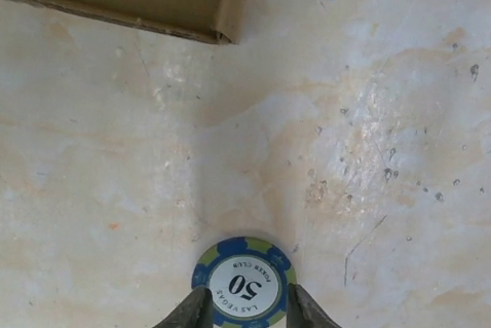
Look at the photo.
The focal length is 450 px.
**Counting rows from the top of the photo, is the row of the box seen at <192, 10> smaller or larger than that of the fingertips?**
Smaller.

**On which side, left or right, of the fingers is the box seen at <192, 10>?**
left

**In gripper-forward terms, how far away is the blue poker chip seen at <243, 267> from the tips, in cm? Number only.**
1.6

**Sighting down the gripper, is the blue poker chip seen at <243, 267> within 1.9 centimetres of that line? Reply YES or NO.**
YES.

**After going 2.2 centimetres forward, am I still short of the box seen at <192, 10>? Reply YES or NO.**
YES.

